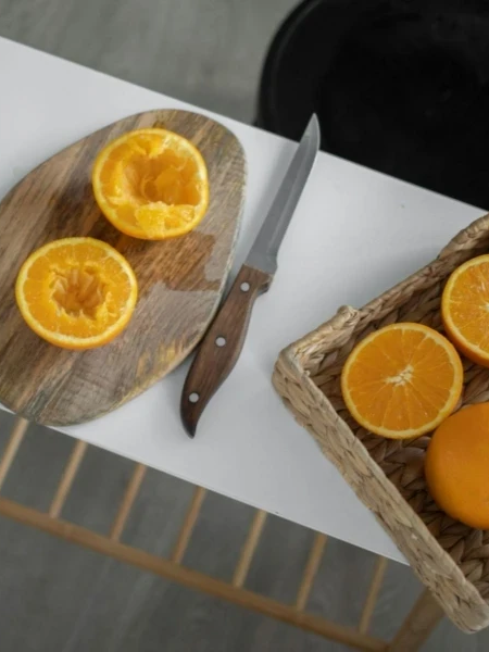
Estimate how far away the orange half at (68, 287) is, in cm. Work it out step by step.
Opposite edges: (14, 293), (138, 293)
True size parallel to the image plane ~ 11.3 cm
Apparent size = 138 - 14 = 124 px
Focal length ~ 960 px
Distance from the camera = focal length * true size / apparent size = 960 * 11.3 / 124 = 87.5 cm
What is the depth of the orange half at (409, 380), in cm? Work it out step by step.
Opposite edges: (340, 380), (463, 380)
True size parallel to the image plane ~ 10.8 cm
Apparent size = 463 - 340 = 123 px
Distance from the camera = focal length * true size / apparent size = 960 * 10.8 / 123 = 84.3 cm
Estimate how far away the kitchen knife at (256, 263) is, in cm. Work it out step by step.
Opposite edges: (320, 143), (183, 426)
True size parallel to the image plane ~ 29.7 cm
Apparent size = sqrt((320 - 183)**2 + (426 - 143)**2) = 314 px
Distance from the camera = focal length * true size / apparent size = 960 * 29.7 / 314 = 90.8 cm
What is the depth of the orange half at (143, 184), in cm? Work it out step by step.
Opposite edges: (91, 184), (209, 184)
True size parallel to the image plane ~ 11.2 cm
Apparent size = 209 - 91 = 118 px
Distance from the camera = focal length * true size / apparent size = 960 * 11.2 / 118 = 91.1 cm
